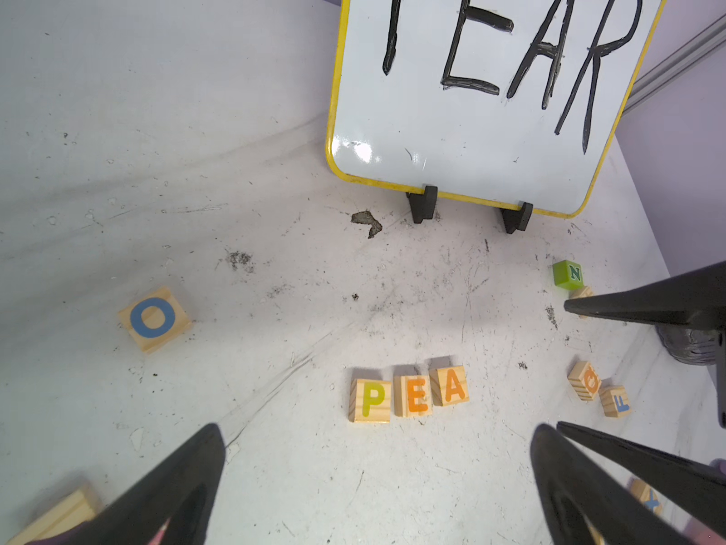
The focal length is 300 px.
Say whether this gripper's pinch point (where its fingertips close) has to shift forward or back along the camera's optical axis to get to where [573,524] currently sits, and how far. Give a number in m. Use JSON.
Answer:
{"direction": "back", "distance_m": 0.018}

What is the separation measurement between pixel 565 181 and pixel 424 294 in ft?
0.770

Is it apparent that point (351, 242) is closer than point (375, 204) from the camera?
Yes

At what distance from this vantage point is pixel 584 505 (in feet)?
0.229

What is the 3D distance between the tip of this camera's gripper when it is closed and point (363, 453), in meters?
0.168

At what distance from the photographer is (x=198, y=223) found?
245mm

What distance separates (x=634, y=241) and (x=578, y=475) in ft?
1.972

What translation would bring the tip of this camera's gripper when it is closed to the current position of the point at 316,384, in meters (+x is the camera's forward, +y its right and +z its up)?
(0.147, -0.042, -0.032)

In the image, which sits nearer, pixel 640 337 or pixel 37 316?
pixel 37 316

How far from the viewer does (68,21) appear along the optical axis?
253 mm

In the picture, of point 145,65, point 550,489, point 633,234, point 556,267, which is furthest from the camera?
point 633,234

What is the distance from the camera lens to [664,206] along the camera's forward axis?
565mm

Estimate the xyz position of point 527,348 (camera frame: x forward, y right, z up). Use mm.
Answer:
(336, 187, -80)

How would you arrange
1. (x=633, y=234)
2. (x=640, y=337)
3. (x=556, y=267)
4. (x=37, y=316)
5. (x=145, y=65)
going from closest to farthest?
1. (x=37, y=316)
2. (x=145, y=65)
3. (x=556, y=267)
4. (x=640, y=337)
5. (x=633, y=234)

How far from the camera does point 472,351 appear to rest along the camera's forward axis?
307 mm

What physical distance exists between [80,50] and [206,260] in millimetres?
184

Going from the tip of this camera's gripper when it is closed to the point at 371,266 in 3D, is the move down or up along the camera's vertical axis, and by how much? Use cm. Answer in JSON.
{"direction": "up", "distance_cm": 5.4}

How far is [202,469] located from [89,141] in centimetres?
25.5

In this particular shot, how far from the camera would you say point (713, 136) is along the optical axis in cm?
50.3

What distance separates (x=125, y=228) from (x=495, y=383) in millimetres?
341

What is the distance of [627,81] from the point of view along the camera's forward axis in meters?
0.336

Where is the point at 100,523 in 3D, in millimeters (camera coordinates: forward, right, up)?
(64, -51, -46)

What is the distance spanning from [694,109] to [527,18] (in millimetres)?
520

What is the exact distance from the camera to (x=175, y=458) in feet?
0.268

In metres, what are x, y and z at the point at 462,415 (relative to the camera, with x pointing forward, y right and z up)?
(0.282, 0.094, -0.125)

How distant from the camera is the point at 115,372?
202 mm

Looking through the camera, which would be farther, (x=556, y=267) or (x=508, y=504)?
(x=556, y=267)
